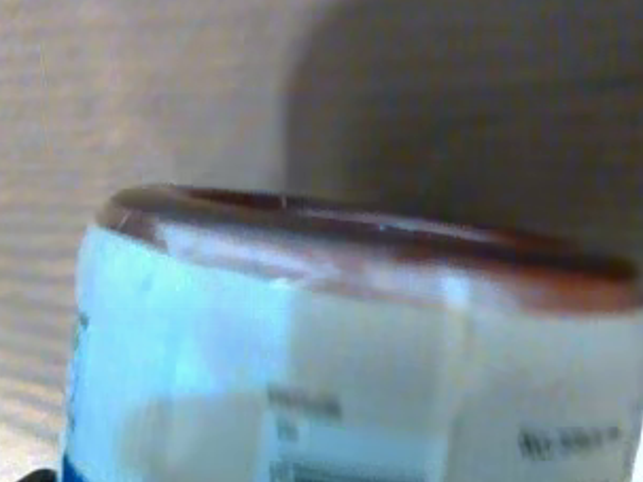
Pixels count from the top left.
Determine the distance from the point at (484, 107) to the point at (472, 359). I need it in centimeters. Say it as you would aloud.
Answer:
Six centimetres.
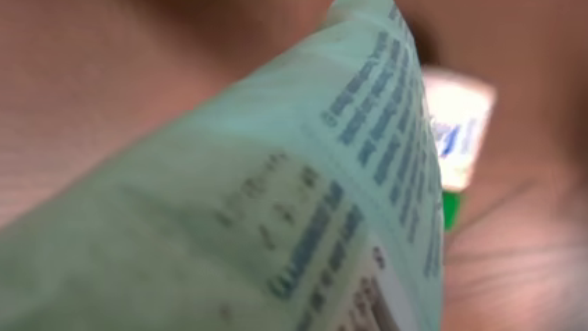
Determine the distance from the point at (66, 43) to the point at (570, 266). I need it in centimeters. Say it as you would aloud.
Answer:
Forty-six centimetres.
